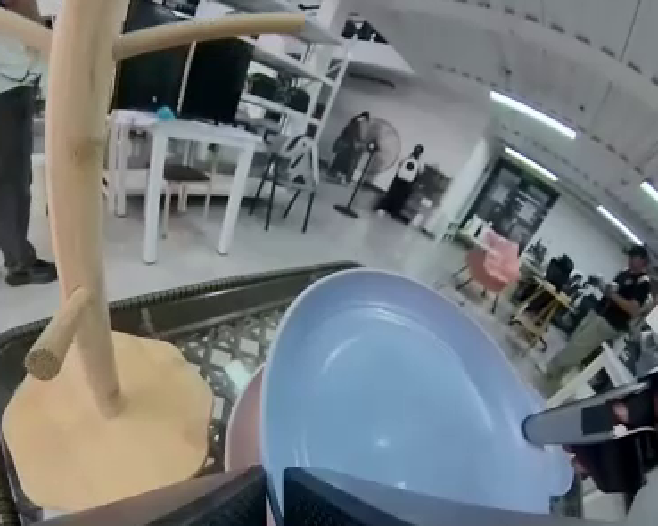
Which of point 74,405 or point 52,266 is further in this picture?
point 52,266

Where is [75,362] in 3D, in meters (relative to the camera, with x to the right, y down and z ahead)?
(-0.193, 0.067, 0.141)

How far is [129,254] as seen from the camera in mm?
1308

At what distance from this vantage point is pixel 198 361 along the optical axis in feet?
0.737

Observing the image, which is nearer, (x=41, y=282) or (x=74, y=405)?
(x=74, y=405)

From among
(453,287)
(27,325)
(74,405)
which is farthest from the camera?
(453,287)

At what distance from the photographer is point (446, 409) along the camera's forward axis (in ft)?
0.602

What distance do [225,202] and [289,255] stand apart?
1.012 metres

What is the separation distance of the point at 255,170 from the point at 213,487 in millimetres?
3436

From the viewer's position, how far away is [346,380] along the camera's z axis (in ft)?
0.514

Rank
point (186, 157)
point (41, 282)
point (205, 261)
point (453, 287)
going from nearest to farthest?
1. point (41, 282)
2. point (205, 261)
3. point (186, 157)
4. point (453, 287)

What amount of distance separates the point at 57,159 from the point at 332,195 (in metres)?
4.723

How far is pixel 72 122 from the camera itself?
0.066 metres

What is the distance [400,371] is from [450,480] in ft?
0.280

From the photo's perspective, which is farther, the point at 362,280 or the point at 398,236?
the point at 398,236

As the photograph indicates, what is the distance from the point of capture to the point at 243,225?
2.255m

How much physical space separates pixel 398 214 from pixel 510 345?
356.3 cm

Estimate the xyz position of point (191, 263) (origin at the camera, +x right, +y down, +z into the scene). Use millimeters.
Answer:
(-798, -28, 1476)

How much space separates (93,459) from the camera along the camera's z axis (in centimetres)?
9.5

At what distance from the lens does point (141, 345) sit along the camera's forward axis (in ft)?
0.611

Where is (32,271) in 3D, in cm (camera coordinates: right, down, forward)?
(-140.0, -6.1, 85.3)

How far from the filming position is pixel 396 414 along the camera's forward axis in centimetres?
16.3

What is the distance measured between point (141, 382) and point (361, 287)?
0.584 feet
